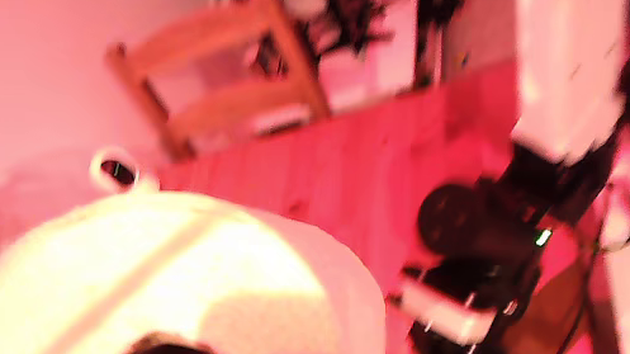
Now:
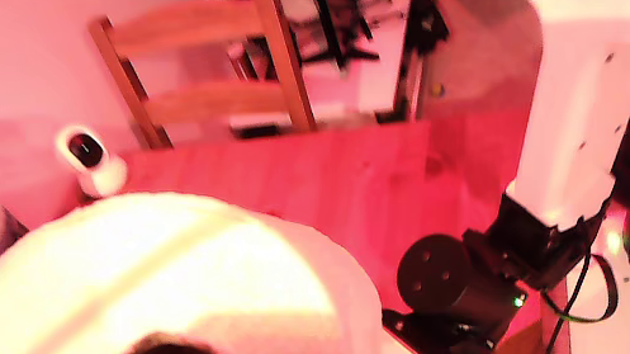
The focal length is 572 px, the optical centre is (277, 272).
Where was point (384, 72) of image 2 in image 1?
[401, 50]
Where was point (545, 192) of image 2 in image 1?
[548, 128]
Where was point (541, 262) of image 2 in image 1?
[558, 195]
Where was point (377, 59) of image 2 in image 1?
[392, 38]
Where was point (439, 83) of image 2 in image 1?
[462, 51]
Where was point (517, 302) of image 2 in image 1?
[541, 239]
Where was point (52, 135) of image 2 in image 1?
[86, 162]
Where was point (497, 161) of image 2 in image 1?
[514, 114]
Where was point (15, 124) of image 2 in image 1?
[52, 158]
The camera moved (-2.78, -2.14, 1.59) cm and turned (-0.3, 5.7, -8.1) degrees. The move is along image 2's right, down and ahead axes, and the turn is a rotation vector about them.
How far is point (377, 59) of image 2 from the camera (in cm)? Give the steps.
Same point in image 1: (392, 38)
Lens distortion: small
With the camera's turn undone = (392, 38) rotated by (0.3, -5.7, 8.1) degrees = (365, 53)
Parallax in x = 365 - 377 = -12 px
Pixels from centre = 365 - 277 = 88 px
Depth = (focal length * move right - pixels from centre * move ahead) / parallax = (572 * (-2.78) - 88 * 1.59) / (-12) = (-1590.16 - 139.92) / (-12) = -1730.08 / (-12) = 144.2 cm
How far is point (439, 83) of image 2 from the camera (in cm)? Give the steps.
Same point in image 1: (462, 51)
Lens distortion: small
With the camera's turn undone = (462, 51) rotated by (0.3, -5.7, 8.1) degrees = (430, 78)
Parallax in x = 430 - 439 = -9 px, too small to triangulate
Depth ~ 181.0 cm
